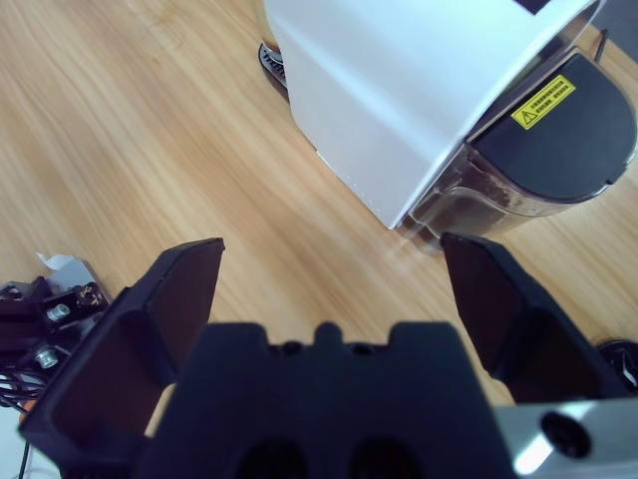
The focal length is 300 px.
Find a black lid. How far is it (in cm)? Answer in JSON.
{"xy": [568, 150], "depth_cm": 16.2}
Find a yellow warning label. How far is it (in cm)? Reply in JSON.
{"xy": [559, 89], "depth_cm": 17.0}
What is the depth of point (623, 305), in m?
0.313
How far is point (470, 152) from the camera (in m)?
0.166
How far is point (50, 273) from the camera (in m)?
0.312
